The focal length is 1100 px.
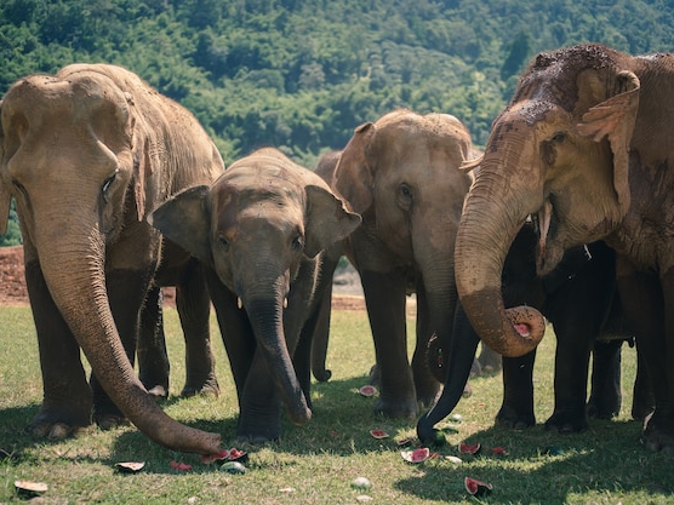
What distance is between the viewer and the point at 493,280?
22.6 ft

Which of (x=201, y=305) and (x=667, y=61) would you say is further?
(x=201, y=305)

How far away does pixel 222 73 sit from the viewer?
69808 millimetres

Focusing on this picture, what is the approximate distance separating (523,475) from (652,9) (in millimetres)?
53181

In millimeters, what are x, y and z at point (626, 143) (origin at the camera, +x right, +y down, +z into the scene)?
(1948, -735, 7395)

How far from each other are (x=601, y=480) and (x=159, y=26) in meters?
67.2

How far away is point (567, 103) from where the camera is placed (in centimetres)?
739

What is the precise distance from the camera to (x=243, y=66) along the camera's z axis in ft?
233

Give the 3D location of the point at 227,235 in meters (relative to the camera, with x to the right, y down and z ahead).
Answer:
(-0.80, -0.12, 8.07)

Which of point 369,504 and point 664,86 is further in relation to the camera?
point 664,86

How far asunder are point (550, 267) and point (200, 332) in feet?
16.3

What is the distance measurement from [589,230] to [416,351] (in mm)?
3706

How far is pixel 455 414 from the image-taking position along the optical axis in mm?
9812

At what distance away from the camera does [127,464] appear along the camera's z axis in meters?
6.81

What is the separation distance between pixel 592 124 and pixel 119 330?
401 centimetres

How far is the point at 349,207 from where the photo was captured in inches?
403

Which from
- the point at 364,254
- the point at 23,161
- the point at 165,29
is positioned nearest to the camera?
the point at 23,161

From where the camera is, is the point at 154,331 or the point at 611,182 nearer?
the point at 611,182

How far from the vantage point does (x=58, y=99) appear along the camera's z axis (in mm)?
7648

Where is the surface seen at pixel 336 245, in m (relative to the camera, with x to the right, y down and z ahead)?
(-0.01, -0.07, 10.18)

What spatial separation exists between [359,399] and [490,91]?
62080 mm

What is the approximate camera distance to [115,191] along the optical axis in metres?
8.00

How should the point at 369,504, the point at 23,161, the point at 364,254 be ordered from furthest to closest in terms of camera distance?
the point at 364,254 → the point at 23,161 → the point at 369,504
